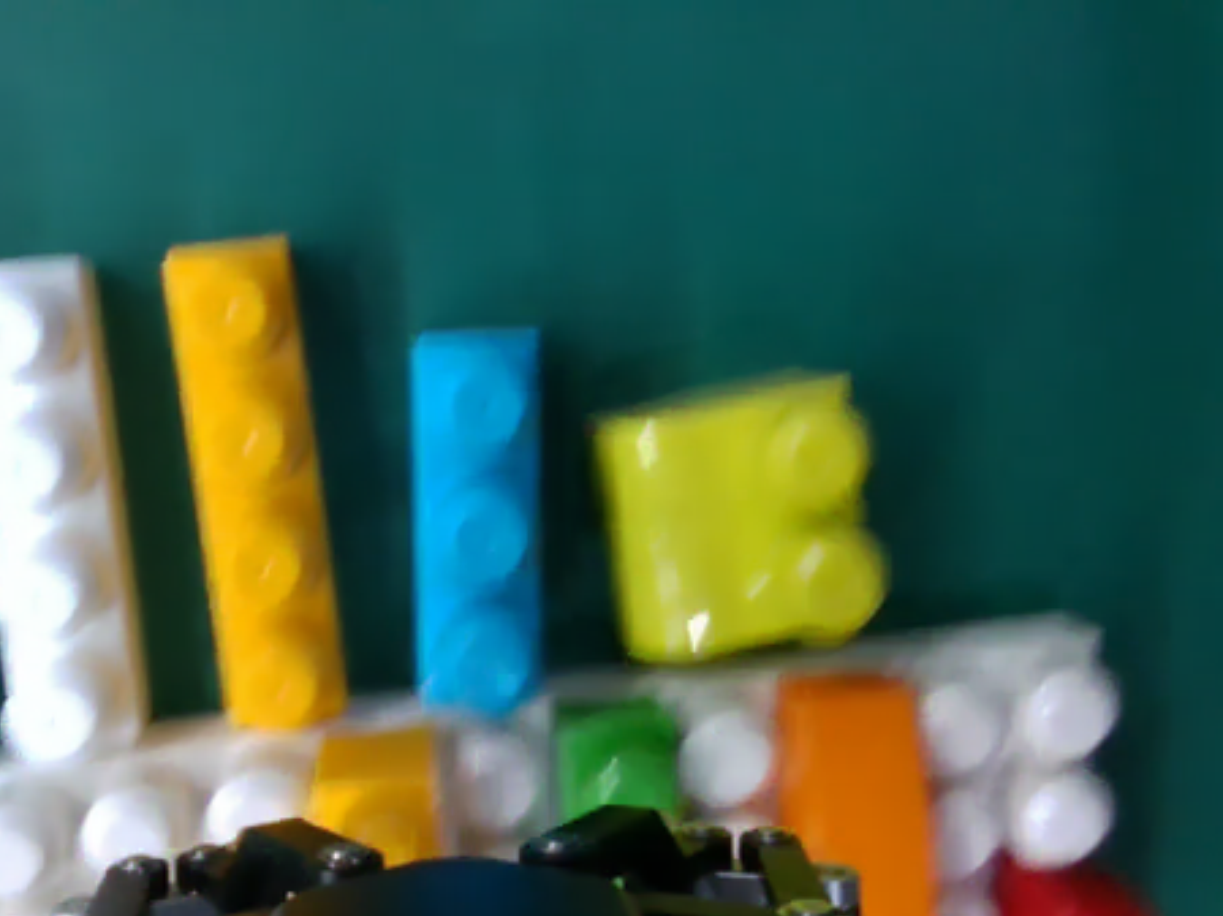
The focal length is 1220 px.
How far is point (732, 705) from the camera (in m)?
0.340
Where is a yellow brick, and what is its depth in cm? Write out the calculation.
Location: (226, 275)
Edge pixels: (222, 243), (293, 727)
Size in pixels = √((293 - 222)² + (727 - 243)²) = 489 px
Real size ≈ 12.6 cm
Distance from the camera = focal length · real size / size in pixels = 1220 · 12.6 / 489 = 31.4 cm
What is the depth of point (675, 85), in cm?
34.1
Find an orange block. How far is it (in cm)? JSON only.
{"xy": [854, 803], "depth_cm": 32.4}
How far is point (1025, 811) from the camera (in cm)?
34.4
